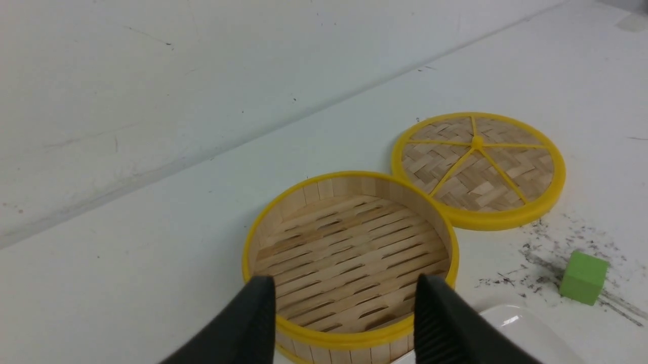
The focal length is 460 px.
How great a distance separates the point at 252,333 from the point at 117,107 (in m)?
0.58

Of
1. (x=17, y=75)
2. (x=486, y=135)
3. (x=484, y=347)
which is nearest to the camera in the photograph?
(x=484, y=347)

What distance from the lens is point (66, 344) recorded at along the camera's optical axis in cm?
50.0

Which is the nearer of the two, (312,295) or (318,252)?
(312,295)

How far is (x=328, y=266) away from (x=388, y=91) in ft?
1.29

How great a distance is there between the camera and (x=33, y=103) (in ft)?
1.78

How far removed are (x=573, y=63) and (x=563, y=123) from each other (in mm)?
176

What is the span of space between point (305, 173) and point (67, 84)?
1.042ft

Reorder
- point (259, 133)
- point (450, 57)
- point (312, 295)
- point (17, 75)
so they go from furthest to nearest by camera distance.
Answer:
1. point (450, 57)
2. point (259, 133)
3. point (17, 75)
4. point (312, 295)

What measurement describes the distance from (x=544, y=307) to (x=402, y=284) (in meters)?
0.15

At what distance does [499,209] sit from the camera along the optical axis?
1.813 ft

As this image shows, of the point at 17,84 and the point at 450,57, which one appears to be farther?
the point at 450,57

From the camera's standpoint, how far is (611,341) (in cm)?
44.4

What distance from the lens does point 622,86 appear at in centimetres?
73.1

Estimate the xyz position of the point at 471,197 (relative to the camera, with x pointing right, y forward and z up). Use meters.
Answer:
(0.178, 0.565, -0.013)

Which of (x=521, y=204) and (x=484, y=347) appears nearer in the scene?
(x=484, y=347)

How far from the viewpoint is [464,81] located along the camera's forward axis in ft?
2.58

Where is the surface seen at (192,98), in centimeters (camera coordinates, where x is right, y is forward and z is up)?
(-19.0, 64.6, 12.6)

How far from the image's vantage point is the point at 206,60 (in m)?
0.62

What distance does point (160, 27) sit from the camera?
1.867 feet

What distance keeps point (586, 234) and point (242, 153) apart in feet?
1.56

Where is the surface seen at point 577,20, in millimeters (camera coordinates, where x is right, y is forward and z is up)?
(491, 898, 327)

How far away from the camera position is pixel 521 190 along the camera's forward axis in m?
0.56
